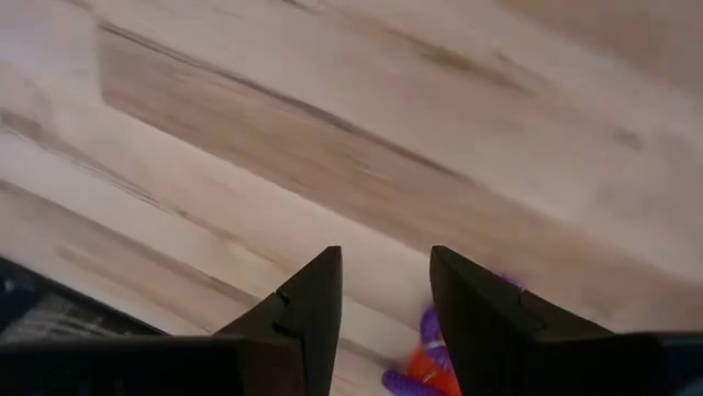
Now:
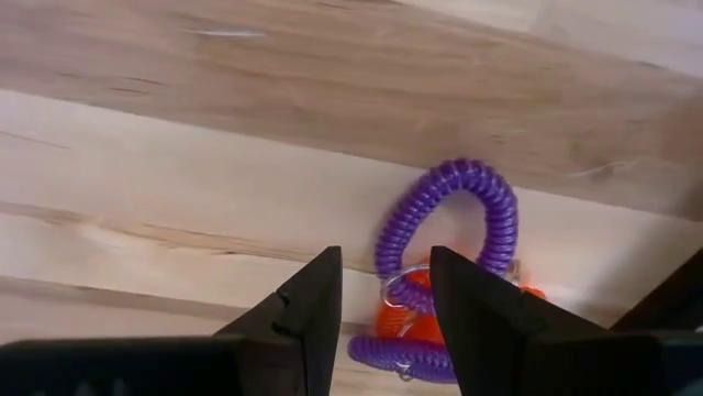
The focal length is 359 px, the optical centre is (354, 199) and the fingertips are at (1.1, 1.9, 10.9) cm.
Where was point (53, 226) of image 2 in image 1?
[217, 238]
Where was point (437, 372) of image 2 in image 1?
out of view
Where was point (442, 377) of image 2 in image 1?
out of view
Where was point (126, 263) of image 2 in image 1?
[250, 272]
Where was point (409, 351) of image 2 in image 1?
[430, 391]
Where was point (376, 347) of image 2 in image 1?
[405, 382]
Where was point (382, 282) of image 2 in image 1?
[420, 339]
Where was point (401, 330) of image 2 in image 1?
[423, 377]
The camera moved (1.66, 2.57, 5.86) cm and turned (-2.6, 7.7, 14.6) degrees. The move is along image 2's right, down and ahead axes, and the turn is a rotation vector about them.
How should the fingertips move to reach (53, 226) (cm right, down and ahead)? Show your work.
In image 1: (217, 238)
Lens distortion: small
With the camera's turn undone = (217, 238) rotated by (2.6, -7.7, -14.6) degrees = (173, 265)
Parallax in x = 173 - 53 = 120 px
Pixels from centre = 173 - 354 = -181 px
Depth = (focal length · move right - pixels from centre · move ahead) / parallax = (359 · 1.66 - (-181) · 5.86) / 120 = (595.94 - (-1060.66)) / 120 = 1656.6 / 120 = 13.8 cm
Right of the camera = (x - centre x) · depth / focal length = (53 - 354) · 13.8 / 359 = -11.6 cm
Down from the camera = (y - centre y) · depth / focal length = (226 - 199) · 13.8 / 359 = 1.0 cm
From the fingertips = (right, down, depth) - fingertips = (-11.6, 1.0, 13.8) - (1.1, 1.9, 10.9) = (-12.7, -0.9, 2.9) cm
Between the fingers? no
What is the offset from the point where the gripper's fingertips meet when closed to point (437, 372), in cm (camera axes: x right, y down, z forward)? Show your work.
In image 1: out of view, so can't triangulate
Depth ≈ 15.2 cm
Right of the camera = (x - centre x) · depth / focal length = (437 - 354) · 15.2 / 359 = 3.5 cm
Down from the camera = (y - centre y) · depth / focal length = (372 - 199) · 15.2 / 359 = 7.3 cm
From the fingertips = (right, down, depth) - fingertips = (3.5, 7.3, 15.2) - (1.1, 1.9, 10.9) = (2.4, 5.4, 4.3) cm
Between the fingers? no
